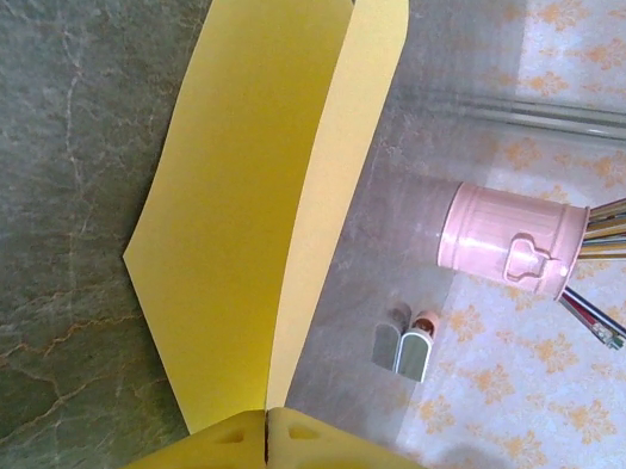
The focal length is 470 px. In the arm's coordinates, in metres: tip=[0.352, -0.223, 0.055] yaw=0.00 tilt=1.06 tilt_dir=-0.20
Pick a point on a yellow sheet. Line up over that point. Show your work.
Yellow sheet: pixel (230, 251)
Where the gripper would land: (124, 356)
Gap right in the picture ≈ 0.027 m
Gap up in the picture ≈ 0.019 m
Picture right, in the arm's axes = (cos(yaw), sin(yaw)) = (cos(0.00), sin(0.00)) = (1.000, 0.000)
Picture up, in the arm's axes = (-sin(yaw), cos(yaw)) = (0.000, 1.000)
Move = gap right × picture right + gap up × picture up = 0.027 × (1.000, 0.000) + 0.019 × (0.000, 1.000) = (0.027, 0.019) m
New position = tip + move = (0.352, -0.223) + (0.027, 0.019) = (0.379, -0.204) m
Length of the move = √(0.027² + 0.019²) = 0.033 m
Lined up to begin with (within 0.02 m)? 0.033 ≥ 0.02, so no
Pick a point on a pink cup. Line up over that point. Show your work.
Pink cup: pixel (516, 240)
Where the gripper would land: (124, 356)
Gap right in the picture ≈ 0.372 m
Gap up in the picture ≈ -0.159 m, ignoring height (the point only appears above the landing spot because of the viewpoint)
Picture right, in the arm's axes = (cos(yaw), sin(yaw)) = (cos(0.00), sin(0.00)) = (1.000, 0.000)
Picture up, in the arm's axes = (-sin(yaw), cos(yaw)) = (0.000, 1.000)
Move = gap right × picture right + gap up × picture up = 0.372 × (1.000, 0.000) + (-0.159) × (0.000, 1.000) = (0.372, -0.159) m
New position = tip + move = (0.352, -0.223) + (0.372, -0.159) = (0.724, -0.382) m
Length of the move = √(0.372² + (-0.159)²) = 0.405 m
Lined up to begin with (within 0.02 m)? 0.405 ≥ 0.02, so no
